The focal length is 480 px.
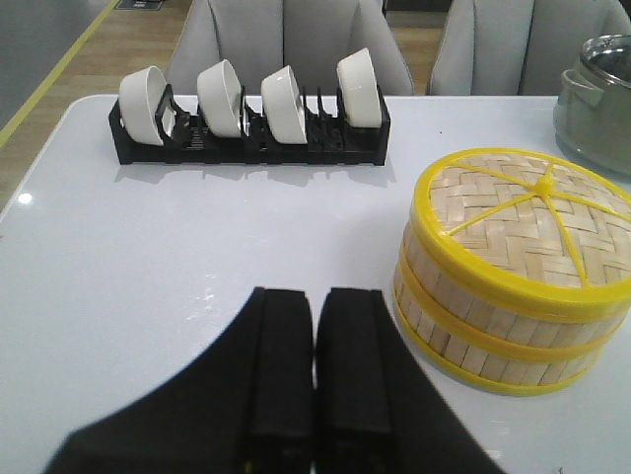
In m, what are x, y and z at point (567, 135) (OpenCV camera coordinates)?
(0.399, -0.126, 0.775)

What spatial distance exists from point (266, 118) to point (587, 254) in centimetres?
47.0

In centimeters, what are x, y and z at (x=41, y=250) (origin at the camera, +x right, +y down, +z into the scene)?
(-32.9, 4.2, 58.5)

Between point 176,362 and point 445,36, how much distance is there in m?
0.842

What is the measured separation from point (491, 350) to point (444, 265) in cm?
8.9

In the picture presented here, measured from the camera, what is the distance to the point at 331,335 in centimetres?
9.6

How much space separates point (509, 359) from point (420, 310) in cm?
8.8

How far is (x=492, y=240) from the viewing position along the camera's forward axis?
0.415 m

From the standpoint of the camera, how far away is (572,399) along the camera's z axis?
462 mm

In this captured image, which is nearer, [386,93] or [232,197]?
[232,197]

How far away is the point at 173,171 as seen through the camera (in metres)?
0.717

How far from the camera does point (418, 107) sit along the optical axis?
0.896m

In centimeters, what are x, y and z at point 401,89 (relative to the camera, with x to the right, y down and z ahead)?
(16.6, -24.4, 94.2)

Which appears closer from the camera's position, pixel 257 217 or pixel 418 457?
pixel 418 457

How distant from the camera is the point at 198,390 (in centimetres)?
7.5

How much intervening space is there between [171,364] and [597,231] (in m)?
0.411

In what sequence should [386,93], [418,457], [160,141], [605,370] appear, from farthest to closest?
[386,93]
[160,141]
[605,370]
[418,457]

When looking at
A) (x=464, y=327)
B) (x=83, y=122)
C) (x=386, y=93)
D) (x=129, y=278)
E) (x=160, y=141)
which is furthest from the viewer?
(x=386, y=93)

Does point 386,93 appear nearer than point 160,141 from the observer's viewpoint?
No

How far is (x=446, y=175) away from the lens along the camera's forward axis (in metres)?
0.491

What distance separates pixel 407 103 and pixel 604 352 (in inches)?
21.52

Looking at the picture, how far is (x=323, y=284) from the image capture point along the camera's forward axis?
22.10 inches

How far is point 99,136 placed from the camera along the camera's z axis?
77.7 centimetres
